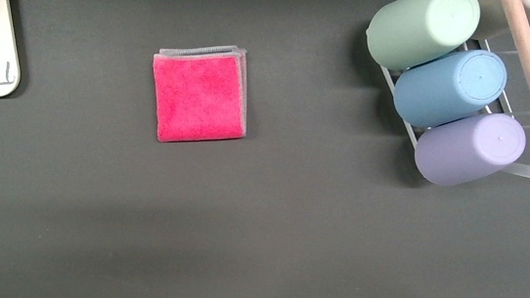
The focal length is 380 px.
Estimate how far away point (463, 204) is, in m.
0.54
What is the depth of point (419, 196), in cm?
53.8
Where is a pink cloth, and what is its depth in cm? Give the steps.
Location: (199, 87)
Edges: (199, 50), (202, 140)
Apparent size = √((202 - 199)² + (140 - 50)²) = 90 px
Actual size ≈ 11.8 cm
Depth = focal length · actual size / apparent size = 380 · 11.8 / 90 = 49.8 cm
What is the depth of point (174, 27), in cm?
50.2
